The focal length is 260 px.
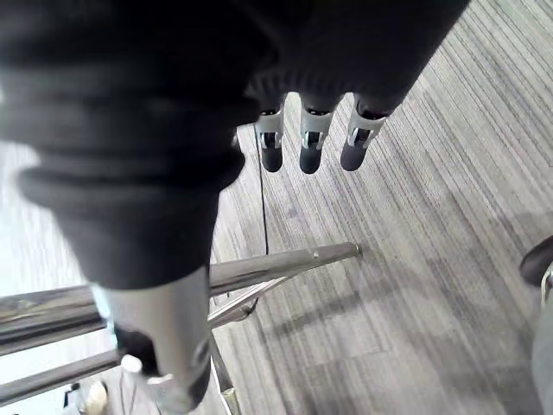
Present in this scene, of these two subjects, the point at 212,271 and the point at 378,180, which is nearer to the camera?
the point at 212,271

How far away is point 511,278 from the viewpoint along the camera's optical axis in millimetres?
454

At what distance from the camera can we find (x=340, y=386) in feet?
2.059

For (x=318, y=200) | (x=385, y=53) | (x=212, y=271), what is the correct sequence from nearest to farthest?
(x=385, y=53), (x=212, y=271), (x=318, y=200)

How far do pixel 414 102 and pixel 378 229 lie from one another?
0.893 ft

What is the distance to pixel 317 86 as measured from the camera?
0.079 metres

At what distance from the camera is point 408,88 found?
87 millimetres

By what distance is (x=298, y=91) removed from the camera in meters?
0.084

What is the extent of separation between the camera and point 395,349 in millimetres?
560

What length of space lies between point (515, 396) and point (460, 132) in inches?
19.07

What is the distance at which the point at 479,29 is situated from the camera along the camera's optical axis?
1.567 ft

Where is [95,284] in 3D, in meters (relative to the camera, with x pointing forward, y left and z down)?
(0.074, 0.049, 0.019)

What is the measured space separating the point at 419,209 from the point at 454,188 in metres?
0.071

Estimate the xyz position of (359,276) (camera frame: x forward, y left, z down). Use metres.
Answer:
(0.600, -0.208, 0.133)

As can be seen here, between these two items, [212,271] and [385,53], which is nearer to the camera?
[385,53]

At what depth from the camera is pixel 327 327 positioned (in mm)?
648

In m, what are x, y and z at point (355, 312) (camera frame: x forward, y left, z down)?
(0.606, -0.200, 0.219)

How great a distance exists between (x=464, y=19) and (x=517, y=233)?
0.411 metres

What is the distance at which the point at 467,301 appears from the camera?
1.610ft

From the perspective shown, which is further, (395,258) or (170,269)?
(395,258)

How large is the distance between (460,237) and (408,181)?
0.143 metres

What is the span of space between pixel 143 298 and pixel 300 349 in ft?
2.302

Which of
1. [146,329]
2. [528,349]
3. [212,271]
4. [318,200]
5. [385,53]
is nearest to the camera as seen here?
[385,53]
